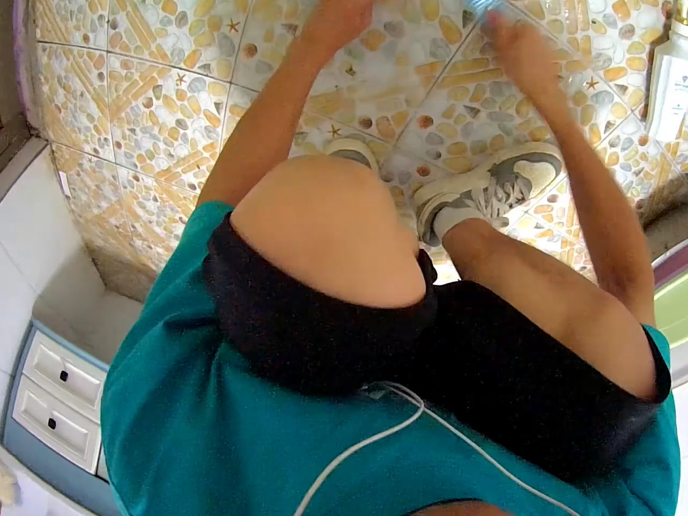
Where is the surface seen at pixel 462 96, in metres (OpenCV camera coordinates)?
(0.168, -0.240, 0.421)

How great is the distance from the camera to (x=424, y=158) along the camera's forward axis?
53.1cm

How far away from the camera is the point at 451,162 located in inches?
20.74

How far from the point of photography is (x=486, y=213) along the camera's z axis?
1.495ft

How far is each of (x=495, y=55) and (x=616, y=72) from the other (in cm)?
20.1

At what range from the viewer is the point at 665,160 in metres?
0.364

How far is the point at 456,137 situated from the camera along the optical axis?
479 mm

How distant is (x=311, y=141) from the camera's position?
53.1 centimetres

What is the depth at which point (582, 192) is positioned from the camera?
0.926ft

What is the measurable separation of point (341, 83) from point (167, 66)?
31.1 cm

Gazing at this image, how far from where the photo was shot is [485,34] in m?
0.331

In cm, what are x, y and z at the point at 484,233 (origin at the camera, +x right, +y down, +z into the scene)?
(16.9, -2.9, 37.1)

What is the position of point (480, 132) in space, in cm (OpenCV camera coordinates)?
(21.3, -20.1, 46.4)

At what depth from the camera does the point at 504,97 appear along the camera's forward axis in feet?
1.306

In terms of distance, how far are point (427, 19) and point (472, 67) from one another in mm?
94

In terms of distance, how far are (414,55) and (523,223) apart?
0.398 m
